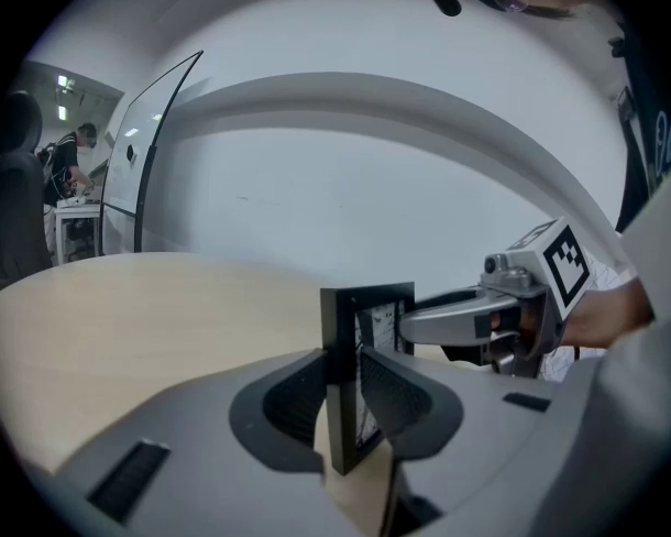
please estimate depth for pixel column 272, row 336 about 27.1 cm
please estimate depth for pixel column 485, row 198 about 45.6 cm
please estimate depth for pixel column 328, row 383 about 10.5 cm
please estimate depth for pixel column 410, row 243 about 54.8 cm
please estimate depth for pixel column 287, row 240 about 64.1 cm
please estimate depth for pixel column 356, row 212 about 56.8 cm
